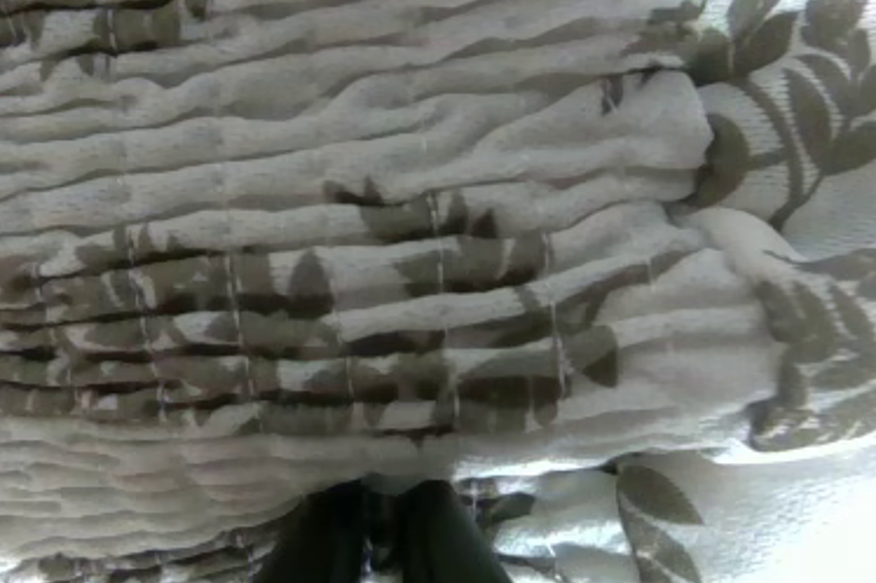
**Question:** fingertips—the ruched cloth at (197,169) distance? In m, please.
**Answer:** roughly 0.048 metres

